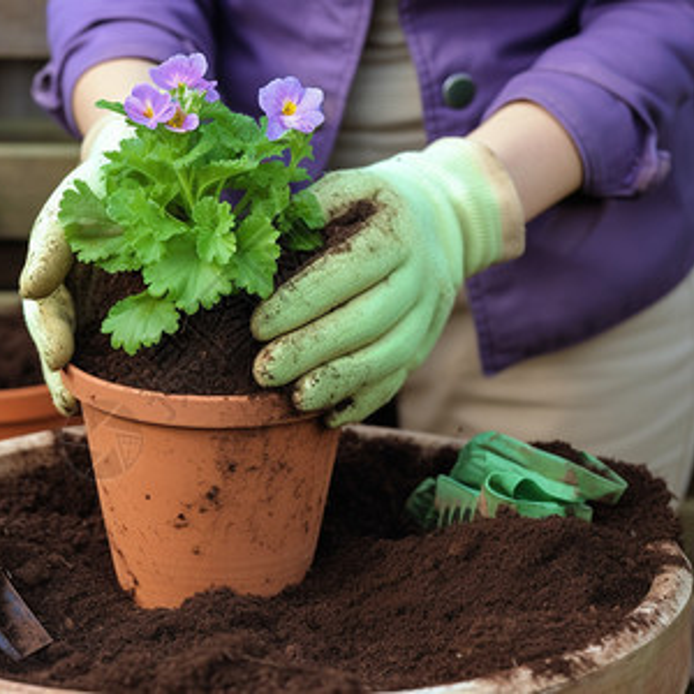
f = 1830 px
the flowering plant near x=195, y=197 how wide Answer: 18.1 cm.
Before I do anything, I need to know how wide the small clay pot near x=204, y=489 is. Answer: 15.0 cm.
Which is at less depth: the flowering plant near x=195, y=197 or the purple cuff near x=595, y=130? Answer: The flowering plant.
